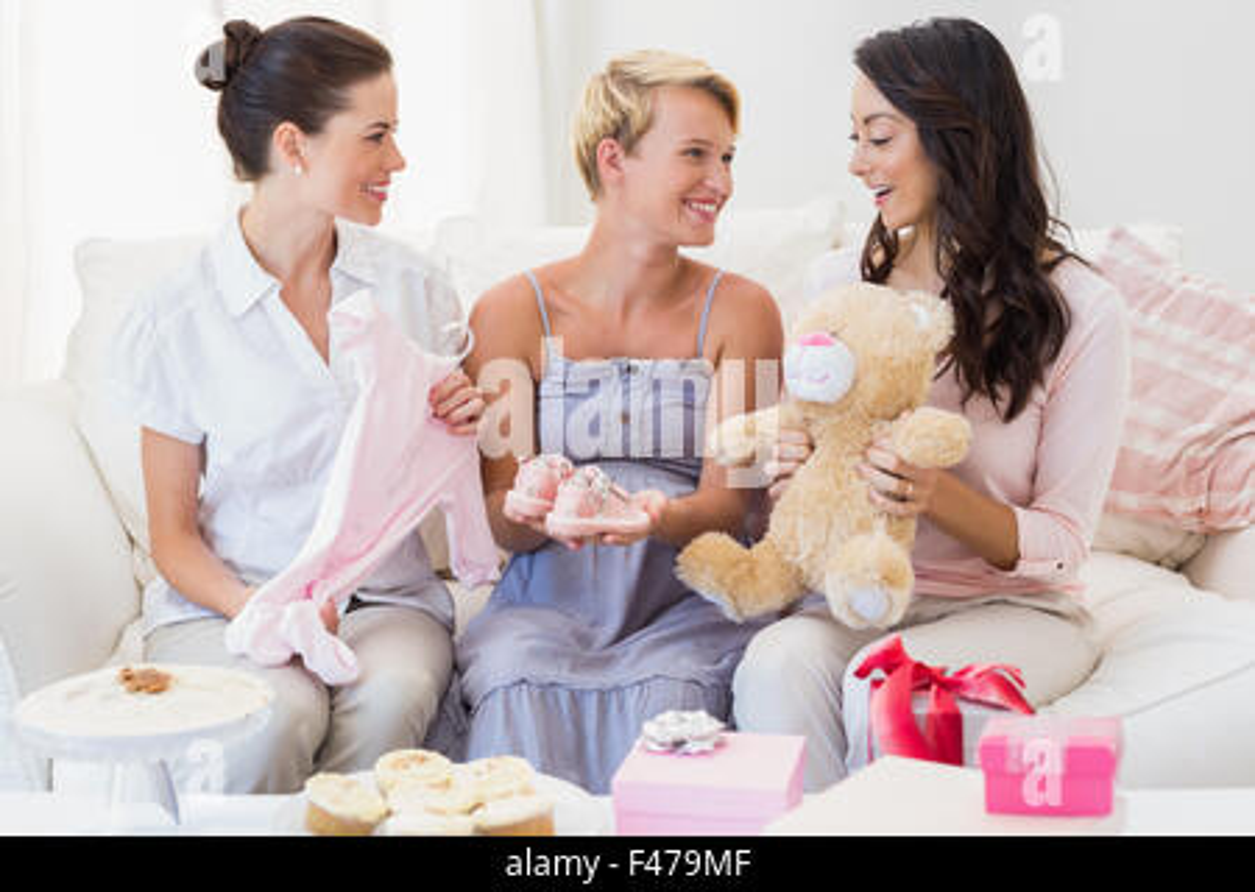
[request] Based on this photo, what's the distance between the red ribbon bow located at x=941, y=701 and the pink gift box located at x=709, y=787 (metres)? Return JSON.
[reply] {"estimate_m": 0.34}
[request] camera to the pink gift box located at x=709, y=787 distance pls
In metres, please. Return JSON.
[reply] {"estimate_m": 2.26}
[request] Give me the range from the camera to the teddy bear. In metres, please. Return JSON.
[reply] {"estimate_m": 2.76}
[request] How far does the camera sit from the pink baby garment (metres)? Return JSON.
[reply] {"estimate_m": 2.92}
